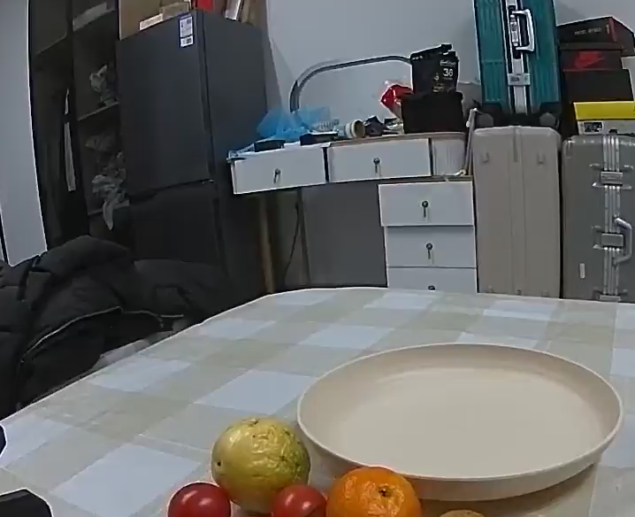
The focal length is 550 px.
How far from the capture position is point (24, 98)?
2.926m

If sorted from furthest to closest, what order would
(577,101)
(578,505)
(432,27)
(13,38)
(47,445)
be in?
(13,38) > (432,27) > (577,101) > (47,445) > (578,505)

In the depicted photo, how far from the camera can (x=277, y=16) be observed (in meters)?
2.568

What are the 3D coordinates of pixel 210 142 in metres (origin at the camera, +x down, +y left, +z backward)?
(-0.521, 0.464, -2.325)

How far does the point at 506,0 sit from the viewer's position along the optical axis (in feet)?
5.840

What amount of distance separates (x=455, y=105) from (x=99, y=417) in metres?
1.868

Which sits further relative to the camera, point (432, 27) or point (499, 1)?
point (432, 27)

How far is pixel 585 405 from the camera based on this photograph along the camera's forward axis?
1.025ft

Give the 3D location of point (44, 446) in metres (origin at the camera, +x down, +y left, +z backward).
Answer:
(0.127, 0.209, -0.355)

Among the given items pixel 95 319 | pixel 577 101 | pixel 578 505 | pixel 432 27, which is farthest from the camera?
pixel 432 27

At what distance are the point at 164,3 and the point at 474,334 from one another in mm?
2763

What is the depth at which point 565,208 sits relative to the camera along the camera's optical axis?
5.758ft

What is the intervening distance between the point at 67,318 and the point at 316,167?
144.9cm

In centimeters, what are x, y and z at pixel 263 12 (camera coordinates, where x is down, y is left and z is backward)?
(-128.4, 29.6, -259.3)

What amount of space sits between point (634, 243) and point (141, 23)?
7.791ft

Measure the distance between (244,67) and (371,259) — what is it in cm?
110.9

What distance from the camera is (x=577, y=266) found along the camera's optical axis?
176.3cm

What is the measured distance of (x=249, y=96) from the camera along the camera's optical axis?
2522mm

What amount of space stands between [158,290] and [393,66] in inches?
68.49

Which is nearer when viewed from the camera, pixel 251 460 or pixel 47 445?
pixel 251 460

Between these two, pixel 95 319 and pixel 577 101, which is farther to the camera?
pixel 577 101

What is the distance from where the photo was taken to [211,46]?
2307 millimetres

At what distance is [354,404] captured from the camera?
36.8 cm
